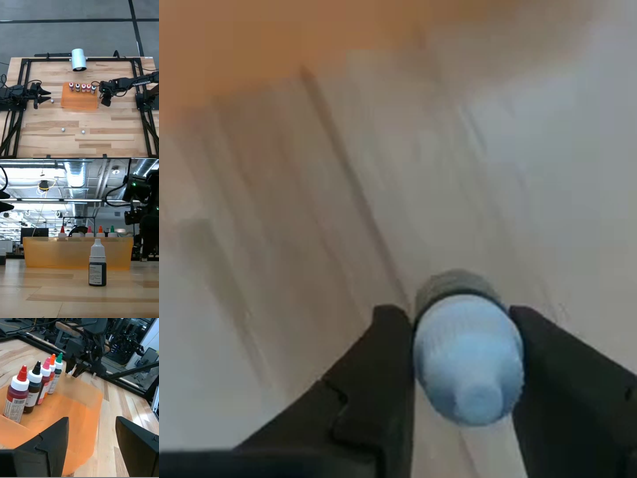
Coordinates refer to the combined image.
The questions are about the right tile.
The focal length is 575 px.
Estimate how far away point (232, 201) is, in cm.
13.1
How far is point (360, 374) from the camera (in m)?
0.077
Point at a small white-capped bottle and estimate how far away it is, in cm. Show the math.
Pixel: (468, 362)
Endpoints: (415, 348), (521, 348)
Size in pixels = 521 − 415 = 106 px
True size ≈ 1.6 cm
Distance from the camera = focal length × true size / size in pixels = 575 × 1.6 / 106 = 8.7 cm
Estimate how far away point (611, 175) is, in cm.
12.9
